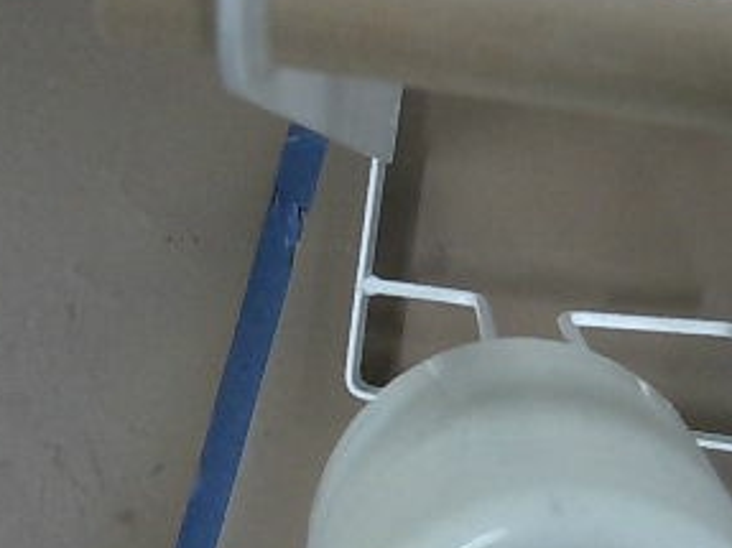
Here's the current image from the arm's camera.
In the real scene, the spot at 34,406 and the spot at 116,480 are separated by 28 millimeters, point to point.
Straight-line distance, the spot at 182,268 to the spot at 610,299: 106 millimeters.
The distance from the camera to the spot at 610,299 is 286 millimeters.
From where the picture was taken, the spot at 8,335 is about 306 millimeters away.
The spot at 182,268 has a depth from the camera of 299 millimeters.
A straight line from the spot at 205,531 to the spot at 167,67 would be 116 millimeters long.
